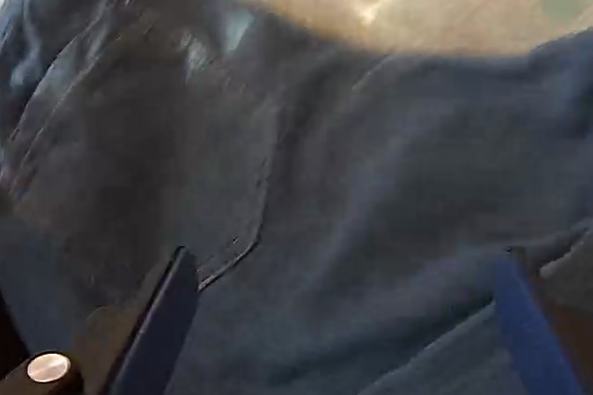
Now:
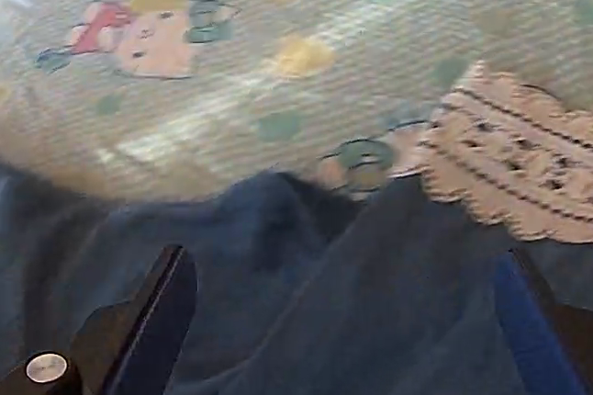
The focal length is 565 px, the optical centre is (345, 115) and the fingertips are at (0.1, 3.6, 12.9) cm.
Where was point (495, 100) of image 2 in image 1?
out of view
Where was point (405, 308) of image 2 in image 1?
out of view
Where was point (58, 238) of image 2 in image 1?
[317, 81]
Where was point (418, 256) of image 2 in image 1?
out of view
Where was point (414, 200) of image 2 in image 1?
out of view
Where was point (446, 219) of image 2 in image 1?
out of view
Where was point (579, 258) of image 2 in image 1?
out of view
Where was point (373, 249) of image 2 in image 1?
out of view
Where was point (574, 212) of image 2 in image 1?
out of view
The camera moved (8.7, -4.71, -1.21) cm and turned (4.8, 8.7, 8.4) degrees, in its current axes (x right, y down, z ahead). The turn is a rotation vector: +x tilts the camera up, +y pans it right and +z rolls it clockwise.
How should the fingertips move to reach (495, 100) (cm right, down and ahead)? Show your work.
Same point in image 1: out of view, so can't triangulate
Estimated depth ~ 25.5 cm
Right of the camera ~ 7.0 cm
Down from the camera ~ -0.7 cm
Offset = (right, down, depth) - fingertips = (7.0, -0.7, 25.5) - (0.1, 3.6, 12.9) = (6.9, -4.3, 12.6) cm
Between the fingers? no
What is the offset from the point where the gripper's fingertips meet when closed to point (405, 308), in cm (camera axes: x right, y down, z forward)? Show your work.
Same point in image 1: out of view, so can't triangulate
Estimated depth ~ 18.4 cm
Right of the camera ~ 2.1 cm
Down from the camera ~ 6.6 cm
Offset = (right, down, depth) - fingertips = (2.1, 6.6, 18.4) - (0.1, 3.6, 12.9) = (2.0, 3.0, 5.5) cm
Between the fingers? no
